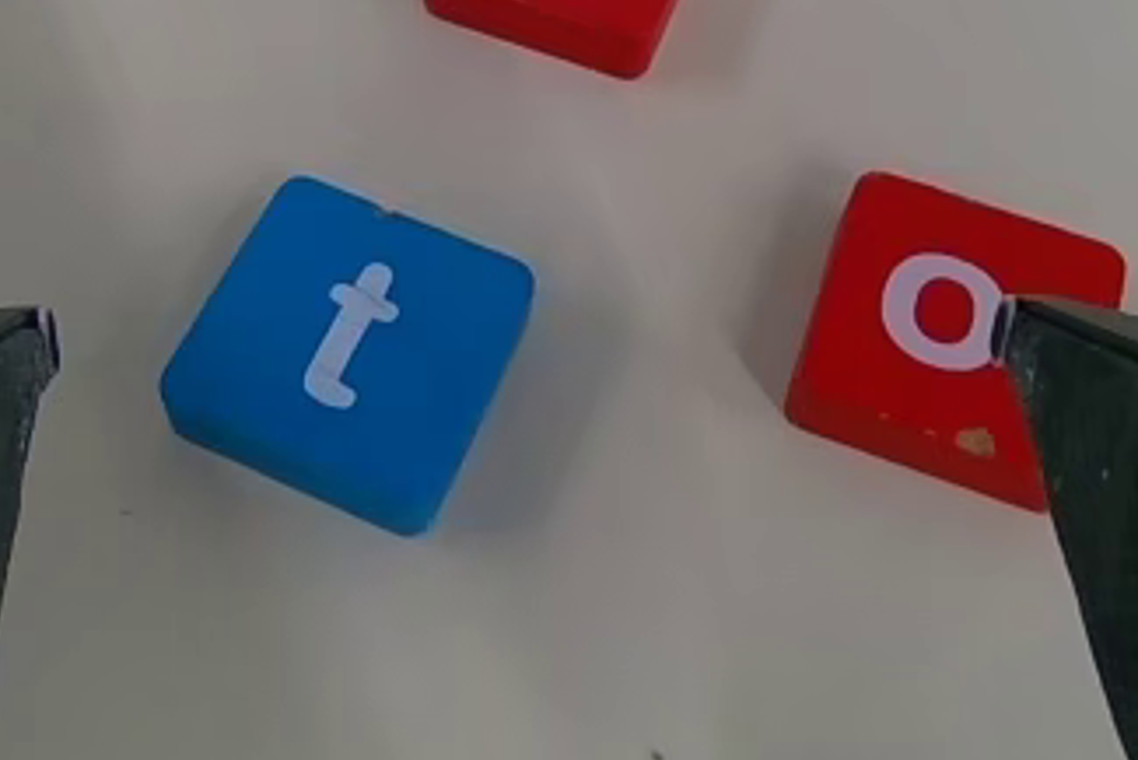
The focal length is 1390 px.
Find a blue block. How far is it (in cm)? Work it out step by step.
Location: (348, 351)
Endpoints: (218, 288), (486, 410)
Apparent size = sqrt((486 - 218)**2 + (410 - 288)**2) = 294 px
Physical size ~ 3.1 cm
Depth = focal length * physical size / apparent size = 1390 * 3.1 / 294 = 14.7 cm
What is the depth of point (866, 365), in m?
0.143
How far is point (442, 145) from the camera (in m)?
0.168
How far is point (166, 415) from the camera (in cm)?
14.8
